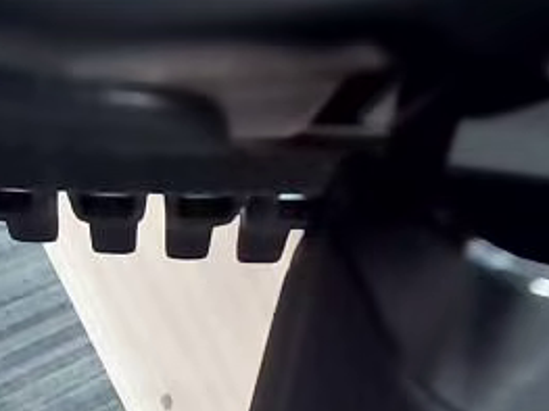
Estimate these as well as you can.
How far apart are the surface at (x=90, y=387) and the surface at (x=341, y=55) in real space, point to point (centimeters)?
57.6 cm
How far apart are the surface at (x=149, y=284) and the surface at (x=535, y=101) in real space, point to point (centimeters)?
51.7 cm
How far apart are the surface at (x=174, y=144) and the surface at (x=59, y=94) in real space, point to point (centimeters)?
1.4 cm
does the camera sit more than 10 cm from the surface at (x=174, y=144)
No
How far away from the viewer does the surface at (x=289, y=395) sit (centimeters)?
6.1 cm
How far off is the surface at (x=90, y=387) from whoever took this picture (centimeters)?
56.6 cm
